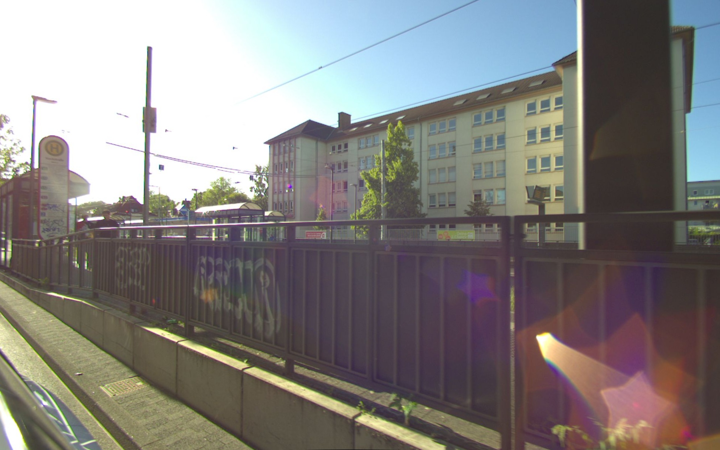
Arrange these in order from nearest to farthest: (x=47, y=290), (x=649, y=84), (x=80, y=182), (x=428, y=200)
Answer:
(x=649, y=84) → (x=47, y=290) → (x=80, y=182) → (x=428, y=200)

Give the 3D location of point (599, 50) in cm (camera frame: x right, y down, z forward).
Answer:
(97, -67, 148)

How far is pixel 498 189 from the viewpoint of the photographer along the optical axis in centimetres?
4465

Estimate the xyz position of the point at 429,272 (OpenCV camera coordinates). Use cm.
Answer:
(243, 154, 1215)

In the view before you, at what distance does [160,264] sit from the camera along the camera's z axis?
688 inches

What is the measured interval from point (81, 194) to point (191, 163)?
14.8 m

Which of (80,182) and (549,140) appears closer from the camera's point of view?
(80,182)

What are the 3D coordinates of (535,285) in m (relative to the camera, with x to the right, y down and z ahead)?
(4.85, 1.62, 10.01)

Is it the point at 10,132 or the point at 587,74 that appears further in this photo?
the point at 10,132

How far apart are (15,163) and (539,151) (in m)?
45.4

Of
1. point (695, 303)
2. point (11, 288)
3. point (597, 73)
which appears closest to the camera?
point (597, 73)

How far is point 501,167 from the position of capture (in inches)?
1758

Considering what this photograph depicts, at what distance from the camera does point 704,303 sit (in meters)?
7.78

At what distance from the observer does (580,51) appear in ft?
5.02

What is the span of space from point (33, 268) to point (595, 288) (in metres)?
12.9

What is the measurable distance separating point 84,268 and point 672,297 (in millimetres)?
11213

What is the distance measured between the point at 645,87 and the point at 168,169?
24843mm

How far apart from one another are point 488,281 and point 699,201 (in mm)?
10222

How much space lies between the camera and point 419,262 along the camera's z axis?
19.7 metres

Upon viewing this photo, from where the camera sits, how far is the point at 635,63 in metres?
1.40

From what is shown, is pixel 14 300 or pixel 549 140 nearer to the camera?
pixel 14 300

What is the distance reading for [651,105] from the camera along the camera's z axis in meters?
1.38

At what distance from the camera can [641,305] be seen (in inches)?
297
